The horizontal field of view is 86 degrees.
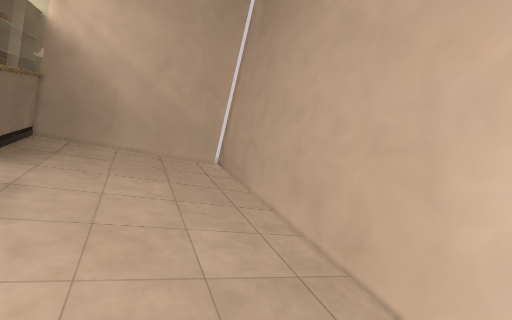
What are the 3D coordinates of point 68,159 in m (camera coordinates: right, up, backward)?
(-2.034, 0.005, -3.001)

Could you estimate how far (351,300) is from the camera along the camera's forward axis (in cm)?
160.7

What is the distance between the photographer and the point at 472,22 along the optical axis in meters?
1.45

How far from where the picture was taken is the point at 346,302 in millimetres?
1573

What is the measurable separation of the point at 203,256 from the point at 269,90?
7.920ft

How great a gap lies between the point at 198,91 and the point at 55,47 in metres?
1.91

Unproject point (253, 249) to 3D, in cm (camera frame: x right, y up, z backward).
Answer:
(-1.8, -63.0, -194.8)

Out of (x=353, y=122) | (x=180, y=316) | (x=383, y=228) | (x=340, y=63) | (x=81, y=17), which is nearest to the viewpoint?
(x=180, y=316)

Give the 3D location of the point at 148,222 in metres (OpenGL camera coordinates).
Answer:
(-0.763, -0.444, -1.963)

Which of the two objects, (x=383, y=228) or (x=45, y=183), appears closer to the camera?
(x=383, y=228)

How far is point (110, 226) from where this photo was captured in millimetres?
1773

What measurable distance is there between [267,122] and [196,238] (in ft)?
6.27

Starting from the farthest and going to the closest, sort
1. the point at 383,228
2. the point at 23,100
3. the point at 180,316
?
the point at 23,100
the point at 383,228
the point at 180,316

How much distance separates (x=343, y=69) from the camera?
2.31 meters

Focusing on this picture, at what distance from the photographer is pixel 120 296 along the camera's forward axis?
1.19 meters

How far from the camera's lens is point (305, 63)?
2.86 meters

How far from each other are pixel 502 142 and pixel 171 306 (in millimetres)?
1645

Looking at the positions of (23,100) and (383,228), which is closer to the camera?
(383,228)

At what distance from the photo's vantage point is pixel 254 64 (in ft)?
13.64

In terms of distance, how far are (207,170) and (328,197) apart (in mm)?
2395

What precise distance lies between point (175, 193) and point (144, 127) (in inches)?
74.89

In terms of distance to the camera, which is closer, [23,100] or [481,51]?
[481,51]

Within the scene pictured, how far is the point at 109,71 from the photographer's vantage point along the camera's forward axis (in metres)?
3.88
